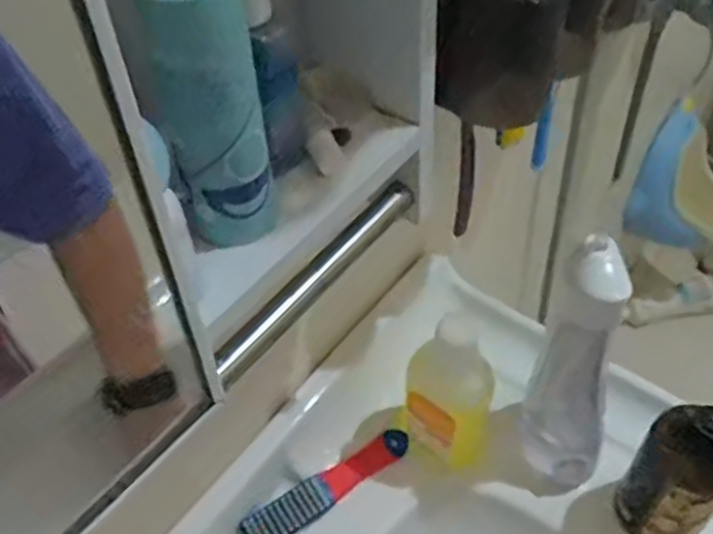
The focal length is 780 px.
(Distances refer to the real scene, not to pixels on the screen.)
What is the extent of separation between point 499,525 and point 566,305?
0.22 m

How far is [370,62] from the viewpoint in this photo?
42.5 centimetres

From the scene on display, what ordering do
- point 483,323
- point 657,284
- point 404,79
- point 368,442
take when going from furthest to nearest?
point 657,284
point 483,323
point 368,442
point 404,79

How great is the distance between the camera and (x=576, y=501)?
62.8 cm

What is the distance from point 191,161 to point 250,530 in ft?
1.17

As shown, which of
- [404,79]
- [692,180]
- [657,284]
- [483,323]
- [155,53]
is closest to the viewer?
[155,53]

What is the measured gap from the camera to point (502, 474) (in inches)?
26.61

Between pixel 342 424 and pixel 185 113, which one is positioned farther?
pixel 342 424

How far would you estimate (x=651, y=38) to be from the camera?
2.880ft

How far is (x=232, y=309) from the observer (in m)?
0.37

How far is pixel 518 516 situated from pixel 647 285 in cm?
132.7

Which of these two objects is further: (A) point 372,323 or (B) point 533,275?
(B) point 533,275

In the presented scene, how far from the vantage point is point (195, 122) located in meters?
0.33

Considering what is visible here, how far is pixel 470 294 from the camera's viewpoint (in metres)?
0.72

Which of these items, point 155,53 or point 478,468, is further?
point 478,468

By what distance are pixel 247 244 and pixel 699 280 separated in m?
1.59

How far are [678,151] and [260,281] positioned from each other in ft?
4.06

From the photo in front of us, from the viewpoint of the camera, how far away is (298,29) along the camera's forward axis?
0.43m

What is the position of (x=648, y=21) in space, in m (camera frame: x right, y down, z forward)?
(0.324, -0.272, 0.857)

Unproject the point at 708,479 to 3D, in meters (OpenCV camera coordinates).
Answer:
(0.233, 0.141, 0.512)

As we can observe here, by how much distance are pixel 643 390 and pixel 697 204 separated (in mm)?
955

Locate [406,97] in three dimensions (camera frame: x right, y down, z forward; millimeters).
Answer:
(28, -93, 426)

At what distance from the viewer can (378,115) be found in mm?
440
